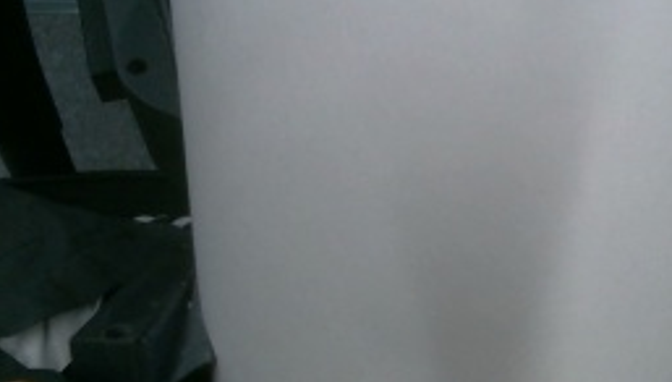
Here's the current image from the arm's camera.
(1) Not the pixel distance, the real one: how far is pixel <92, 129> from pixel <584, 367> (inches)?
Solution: 41
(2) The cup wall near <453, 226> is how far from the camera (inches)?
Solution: 2
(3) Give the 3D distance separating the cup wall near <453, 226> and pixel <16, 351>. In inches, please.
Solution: 12
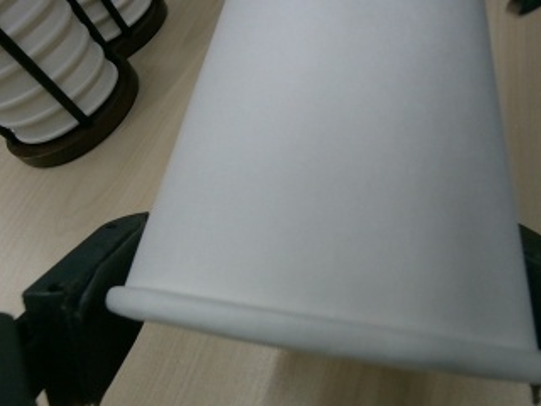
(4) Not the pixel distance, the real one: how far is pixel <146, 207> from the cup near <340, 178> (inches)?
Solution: 7
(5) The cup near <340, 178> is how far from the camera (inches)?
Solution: 2
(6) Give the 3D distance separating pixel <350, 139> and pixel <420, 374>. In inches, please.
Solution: 4
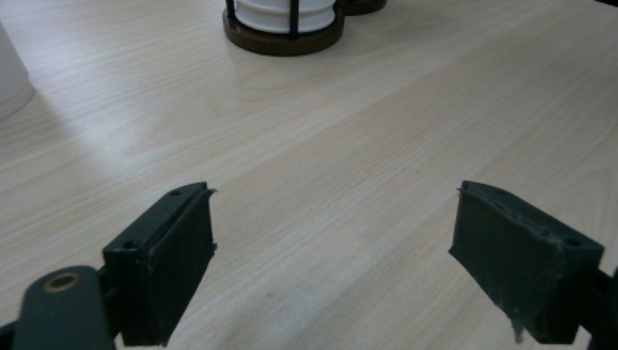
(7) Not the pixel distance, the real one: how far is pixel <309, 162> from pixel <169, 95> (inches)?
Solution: 4
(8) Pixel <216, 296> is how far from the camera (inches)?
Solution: 5
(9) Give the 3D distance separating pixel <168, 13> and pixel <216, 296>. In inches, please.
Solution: 11
